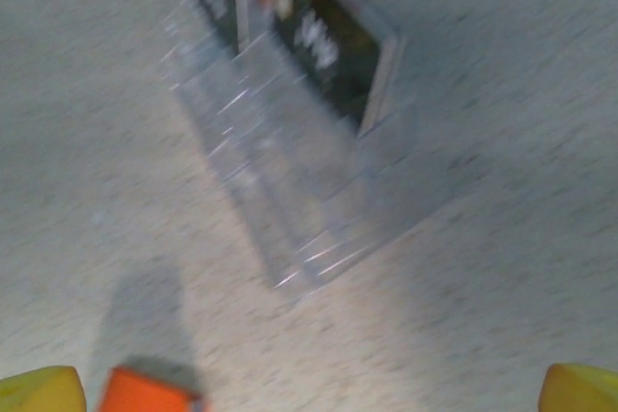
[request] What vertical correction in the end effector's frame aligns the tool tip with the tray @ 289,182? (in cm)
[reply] 3.2 cm down
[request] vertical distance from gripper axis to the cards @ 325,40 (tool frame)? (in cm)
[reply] 5.6 cm up
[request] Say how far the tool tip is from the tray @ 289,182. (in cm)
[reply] 19.9 cm
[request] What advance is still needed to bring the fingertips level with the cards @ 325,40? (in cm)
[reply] 12.7 cm
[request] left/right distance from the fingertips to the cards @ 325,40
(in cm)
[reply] 0.7 cm right
